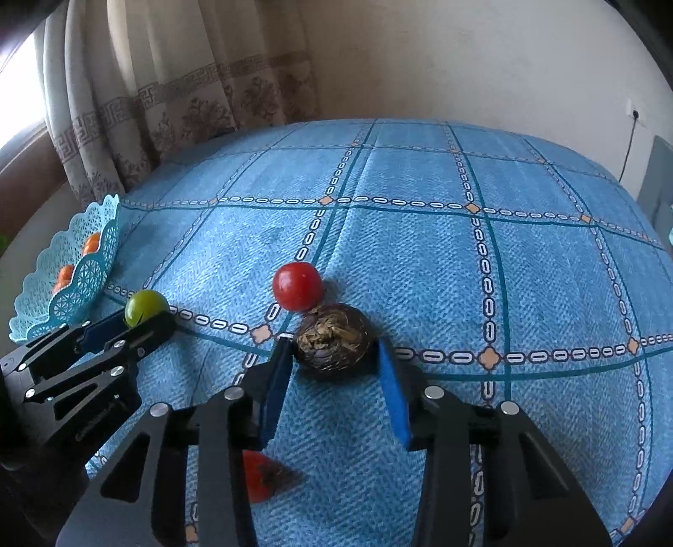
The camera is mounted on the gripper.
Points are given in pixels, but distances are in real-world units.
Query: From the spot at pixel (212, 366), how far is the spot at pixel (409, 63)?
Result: I get 108.4 centimeters.
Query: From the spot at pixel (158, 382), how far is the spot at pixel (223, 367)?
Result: I get 5.0 centimeters.
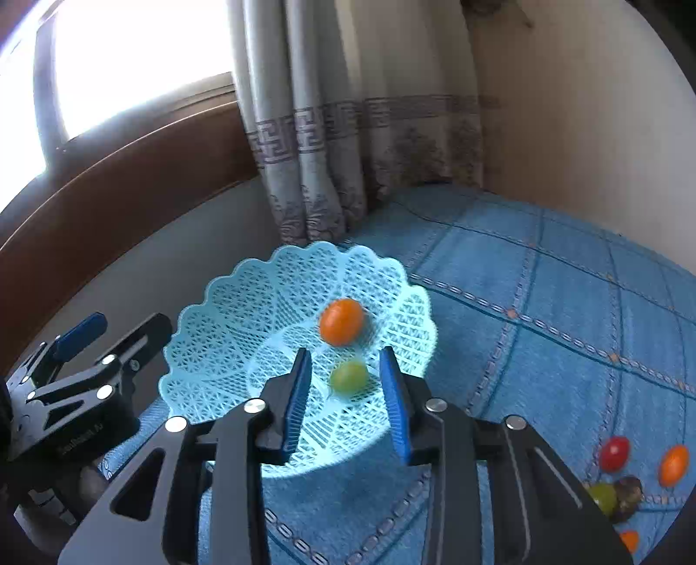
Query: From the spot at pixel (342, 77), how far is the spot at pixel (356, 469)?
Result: I get 39.9 centimeters.
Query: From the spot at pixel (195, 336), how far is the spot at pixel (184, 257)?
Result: I get 13.6 centimeters.
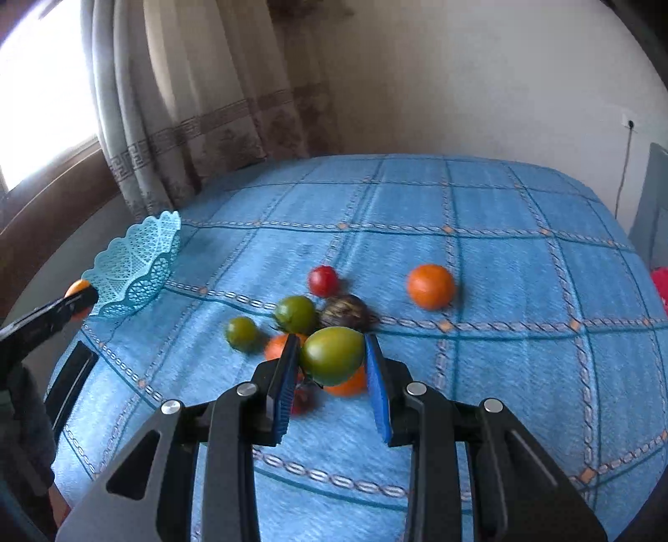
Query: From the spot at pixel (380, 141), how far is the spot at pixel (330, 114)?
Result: I get 25.8 centimeters.
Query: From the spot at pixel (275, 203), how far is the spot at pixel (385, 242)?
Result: I get 19.5 centimeters.
